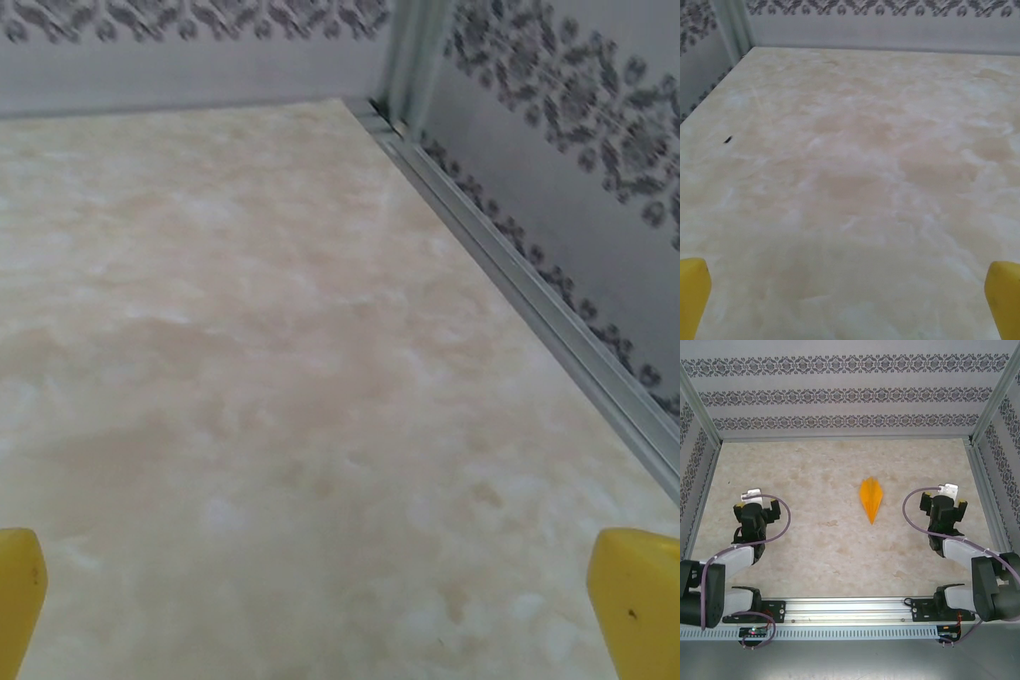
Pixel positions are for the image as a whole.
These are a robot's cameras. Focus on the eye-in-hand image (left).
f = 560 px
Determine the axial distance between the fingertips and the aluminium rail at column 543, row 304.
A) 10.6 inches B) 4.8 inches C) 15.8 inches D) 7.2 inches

A

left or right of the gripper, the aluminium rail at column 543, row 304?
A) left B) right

B

